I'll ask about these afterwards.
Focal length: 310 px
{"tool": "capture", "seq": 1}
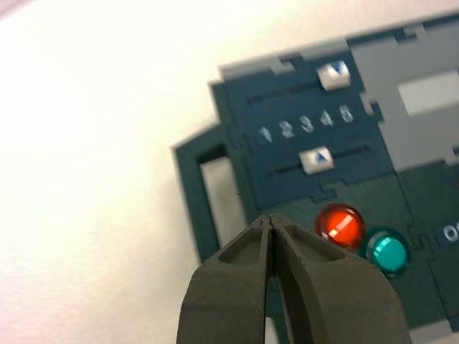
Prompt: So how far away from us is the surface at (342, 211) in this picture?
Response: 20.0 cm

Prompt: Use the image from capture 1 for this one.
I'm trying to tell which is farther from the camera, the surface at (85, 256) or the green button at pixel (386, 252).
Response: The surface at (85, 256)

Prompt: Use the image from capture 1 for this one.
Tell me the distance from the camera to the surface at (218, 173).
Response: 29.6 cm

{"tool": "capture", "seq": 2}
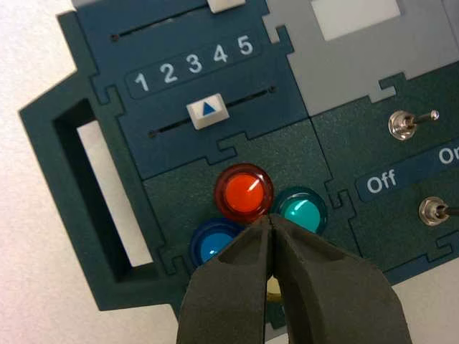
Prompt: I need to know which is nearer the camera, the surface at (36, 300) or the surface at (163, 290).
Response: The surface at (163, 290)

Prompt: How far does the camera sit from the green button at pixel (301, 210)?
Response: 16.5 cm

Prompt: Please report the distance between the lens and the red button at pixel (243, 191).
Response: 16.5 cm

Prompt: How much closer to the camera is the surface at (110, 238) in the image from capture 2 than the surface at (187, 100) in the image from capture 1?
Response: 14.5 cm

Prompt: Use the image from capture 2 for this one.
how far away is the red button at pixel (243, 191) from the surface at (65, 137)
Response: 10.2 cm

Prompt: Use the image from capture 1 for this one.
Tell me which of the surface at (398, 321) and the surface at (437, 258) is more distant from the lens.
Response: The surface at (437, 258)

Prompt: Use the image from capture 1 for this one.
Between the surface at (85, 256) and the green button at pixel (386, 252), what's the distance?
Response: 25.9 cm

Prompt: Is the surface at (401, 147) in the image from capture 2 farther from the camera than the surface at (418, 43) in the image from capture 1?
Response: No

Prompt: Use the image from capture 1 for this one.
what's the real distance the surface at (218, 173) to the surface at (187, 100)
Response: 8.7 cm

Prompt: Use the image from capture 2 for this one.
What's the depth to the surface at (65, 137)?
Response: 17.6 cm

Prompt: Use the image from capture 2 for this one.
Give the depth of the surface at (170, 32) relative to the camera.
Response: 17.2 cm

